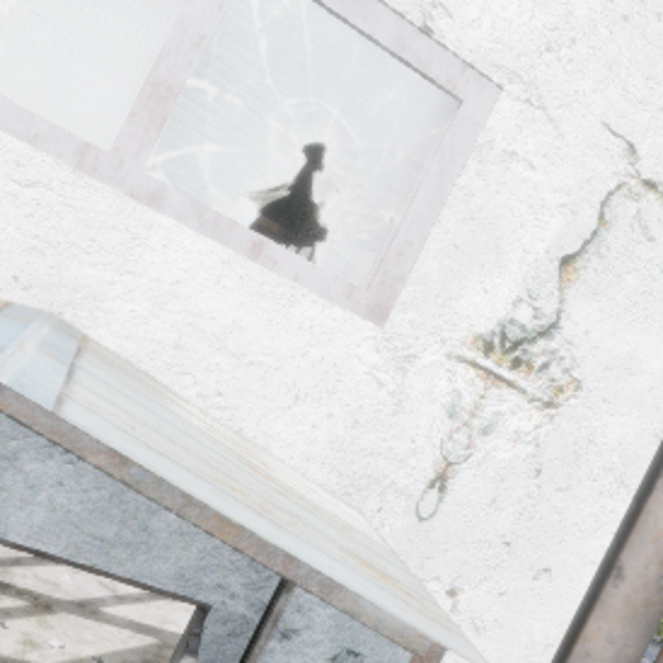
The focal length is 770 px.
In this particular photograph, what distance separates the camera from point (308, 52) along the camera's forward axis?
10.9m

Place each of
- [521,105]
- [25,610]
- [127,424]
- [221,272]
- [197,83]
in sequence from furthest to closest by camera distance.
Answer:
[197,83]
[25,610]
[521,105]
[221,272]
[127,424]

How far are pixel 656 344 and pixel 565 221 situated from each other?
0.93 meters

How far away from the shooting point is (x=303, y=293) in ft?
12.2

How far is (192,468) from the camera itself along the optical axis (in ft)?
7.72

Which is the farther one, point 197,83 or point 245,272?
point 197,83

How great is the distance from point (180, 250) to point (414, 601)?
1.85 meters

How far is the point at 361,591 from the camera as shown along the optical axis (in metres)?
2.25

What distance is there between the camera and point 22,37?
2008 cm

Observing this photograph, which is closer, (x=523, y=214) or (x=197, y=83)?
(x=523, y=214)

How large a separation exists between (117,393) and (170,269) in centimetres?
99

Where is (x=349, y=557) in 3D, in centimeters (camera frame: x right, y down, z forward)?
(7, 78, 261)

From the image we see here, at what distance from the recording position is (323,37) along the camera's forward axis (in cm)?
1005

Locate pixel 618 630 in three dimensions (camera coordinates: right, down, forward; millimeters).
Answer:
(1969, 2052, 4957)

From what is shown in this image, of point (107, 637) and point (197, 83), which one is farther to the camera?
point (197, 83)

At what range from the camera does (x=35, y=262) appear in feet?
11.3

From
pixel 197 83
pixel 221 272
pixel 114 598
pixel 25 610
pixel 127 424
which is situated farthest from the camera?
pixel 197 83

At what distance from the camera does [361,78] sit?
1075cm

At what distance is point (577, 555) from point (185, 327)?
8.30 ft

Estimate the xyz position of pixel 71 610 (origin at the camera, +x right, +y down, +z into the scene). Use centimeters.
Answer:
(-255, 283, 797)

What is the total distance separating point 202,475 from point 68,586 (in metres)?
6.96

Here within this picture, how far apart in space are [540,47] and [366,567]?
2703 millimetres

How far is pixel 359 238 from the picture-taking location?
38.4 ft
